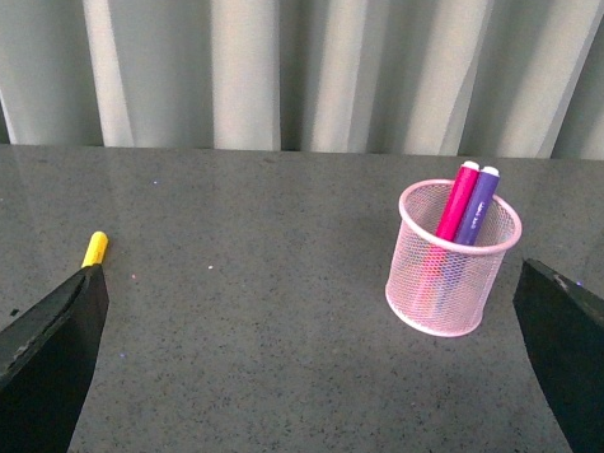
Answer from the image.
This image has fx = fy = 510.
Q: How far is it, along the gripper's heading, from the fingertips to the purple pen seen at 488,177 in m? Use a full sentence.
A: The forward distance from the fingertips along the approach axis to the purple pen seen at 488,177 is 0.231m.
Q: How far is it, along the gripper's heading, from the fingertips to the yellow marker seen at 98,243 in m? Use a full sentence.
A: The forward distance from the fingertips along the approach axis to the yellow marker seen at 98,243 is 0.304m.
Q: Would lining up on the purple pen seen at 488,177 mean heading right? True or false?
A: true
Q: Relative to where the hand is now, is the yellow marker seen at 98,243 left or right? Use a full sentence.
A: From the hand's current position, the yellow marker seen at 98,243 is to the left.
